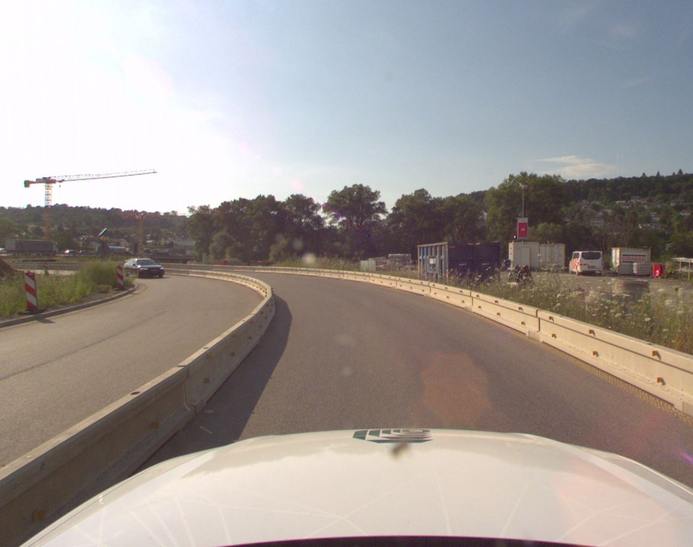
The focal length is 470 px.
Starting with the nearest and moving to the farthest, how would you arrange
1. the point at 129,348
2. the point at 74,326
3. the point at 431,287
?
the point at 129,348, the point at 74,326, the point at 431,287

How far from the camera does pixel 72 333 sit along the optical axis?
1117 centimetres

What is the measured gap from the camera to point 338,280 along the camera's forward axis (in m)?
26.7

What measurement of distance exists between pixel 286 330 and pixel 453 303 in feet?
18.0

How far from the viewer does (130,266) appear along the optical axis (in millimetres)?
24715

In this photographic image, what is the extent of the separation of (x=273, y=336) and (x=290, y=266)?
28376 millimetres

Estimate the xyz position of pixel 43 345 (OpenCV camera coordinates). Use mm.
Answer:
(-5690, 1329, 9572)

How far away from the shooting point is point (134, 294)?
960 inches

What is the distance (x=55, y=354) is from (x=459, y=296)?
924cm

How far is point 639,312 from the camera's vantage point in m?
7.06

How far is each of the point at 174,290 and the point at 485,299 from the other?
1796 cm

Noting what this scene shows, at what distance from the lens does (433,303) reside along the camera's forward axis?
13909mm

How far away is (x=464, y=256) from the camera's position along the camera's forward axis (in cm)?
2132

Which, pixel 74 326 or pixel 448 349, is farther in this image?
pixel 74 326

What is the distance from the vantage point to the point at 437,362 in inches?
257

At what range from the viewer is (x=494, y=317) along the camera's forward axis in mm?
10002

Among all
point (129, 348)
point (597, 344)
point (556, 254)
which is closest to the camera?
point (597, 344)

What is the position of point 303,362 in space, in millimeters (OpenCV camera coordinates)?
(-586, 1253, 6921)

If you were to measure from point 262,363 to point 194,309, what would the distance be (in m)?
9.00

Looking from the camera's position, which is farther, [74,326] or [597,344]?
[74,326]

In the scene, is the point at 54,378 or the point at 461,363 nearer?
the point at 461,363

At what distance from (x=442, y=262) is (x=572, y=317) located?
48.3 ft

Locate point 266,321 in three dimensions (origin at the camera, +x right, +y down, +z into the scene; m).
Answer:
(-1.66, 1.00, 10.37)
